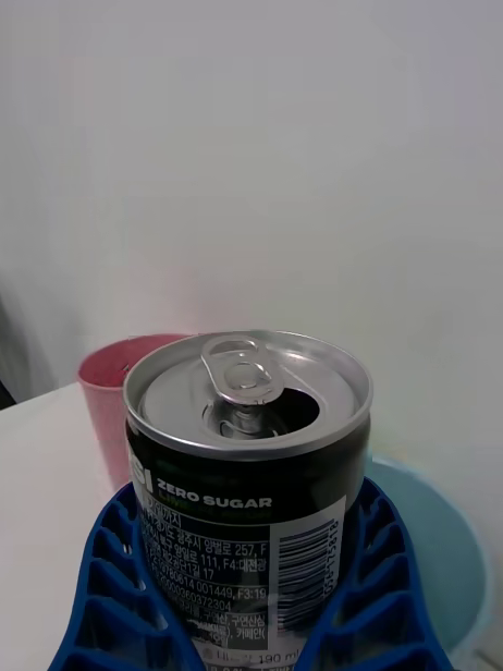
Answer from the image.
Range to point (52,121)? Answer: 76.3 centimetres
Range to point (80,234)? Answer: 84.2 centimetres
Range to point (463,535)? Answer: 26.4 centimetres
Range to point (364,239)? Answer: 35.6 centimetres
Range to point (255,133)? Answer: 40.7 centimetres
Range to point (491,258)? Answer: 28.5 centimetres
